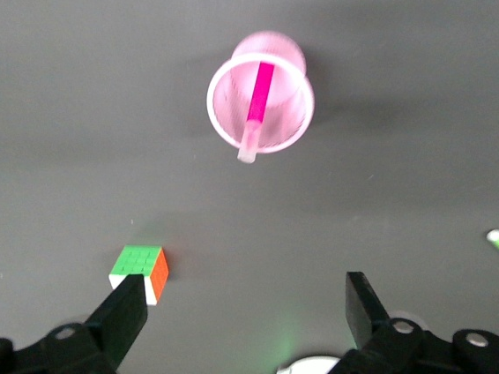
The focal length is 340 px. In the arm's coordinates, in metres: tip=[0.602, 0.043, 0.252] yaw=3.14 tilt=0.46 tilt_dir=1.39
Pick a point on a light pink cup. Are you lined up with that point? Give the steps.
Light pink cup: pixel (288, 113)
Where the gripper would land: (276, 113)
Gap right in the picture ≈ 0.014 m
Gap up in the picture ≈ 0.004 m
Picture right, in the arm's axes = (cos(yaw), sin(yaw)) = (cos(3.14), sin(3.14)) = (-1.000, 0.002)
Picture up, in the arm's axes = (-sin(yaw), cos(yaw)) = (-0.002, -1.000)
Move = gap right × picture right + gap up × picture up = 0.014 × (-1.000, 0.002) + 0.004 × (-0.002, -1.000) = (-0.014, -0.004) m
Goal = tip + move = (0.602, 0.043) + (-0.014, -0.004) = (0.588, 0.039) m
Distance to move = √((-0.014)² + (-0.004)²) = 0.015 m
Lined up (within 0.02 m)? 0.015 < 0.02, so yes
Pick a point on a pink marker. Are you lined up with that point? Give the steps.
Pink marker: pixel (257, 108)
Where the gripper would land: (276, 113)
Gap right in the picture ≈ -0.013 m
Gap up in the picture ≈ 0.025 m
Picture right, in the arm's axes = (cos(yaw), sin(yaw)) = (cos(3.14), sin(3.14)) = (-1.000, 0.002)
Picture up, in the arm's axes = (-sin(yaw), cos(yaw)) = (-0.002, -1.000)
Move = gap right × picture right + gap up × picture up = -0.013 × (-1.000, 0.002) + 0.025 × (-0.002, -1.000) = (0.013, -0.025) m
Goal = tip + move = (0.602, 0.043) + (0.013, -0.025) = (0.615, 0.018) m
Distance to move = √(0.013² + (-0.025)²) = 0.028 m
Lined up (within 0.02 m)? 0.028 ≥ 0.02, so no
